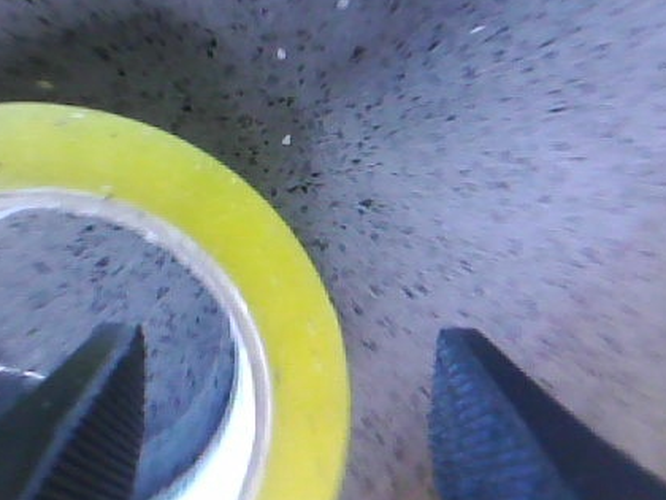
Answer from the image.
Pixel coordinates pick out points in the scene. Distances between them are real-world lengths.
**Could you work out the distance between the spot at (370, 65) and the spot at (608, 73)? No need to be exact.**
The real-world distance between the spot at (370, 65) and the spot at (608, 73) is approximately 63 mm.

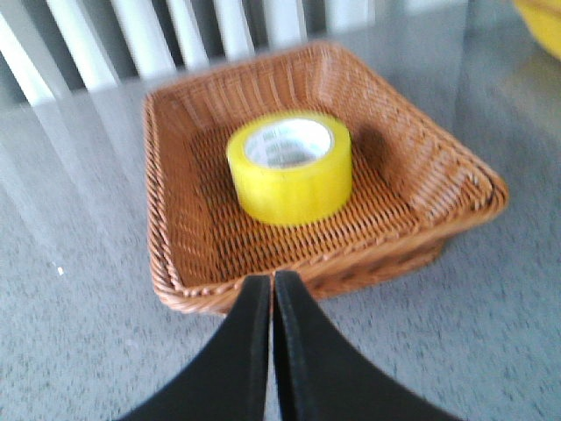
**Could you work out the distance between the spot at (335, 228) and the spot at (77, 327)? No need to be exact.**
The real-world distance between the spot at (335, 228) and the spot at (77, 327) is approximately 217 mm.

